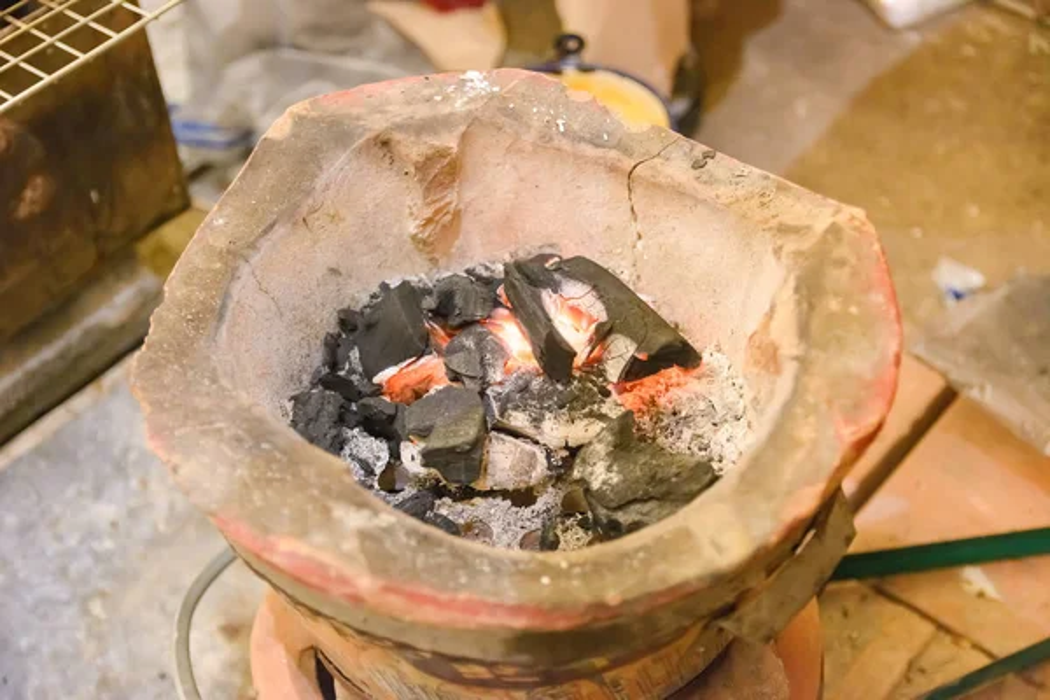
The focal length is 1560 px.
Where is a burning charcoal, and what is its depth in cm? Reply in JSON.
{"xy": [636, 478], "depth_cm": 62.7}
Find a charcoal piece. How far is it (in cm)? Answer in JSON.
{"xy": [630, 324], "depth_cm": 68.4}
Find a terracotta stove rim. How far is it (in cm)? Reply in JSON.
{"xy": [338, 574], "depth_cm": 53.7}
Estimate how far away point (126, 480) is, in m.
0.883
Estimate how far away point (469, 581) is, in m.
0.537
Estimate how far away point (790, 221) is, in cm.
64.3
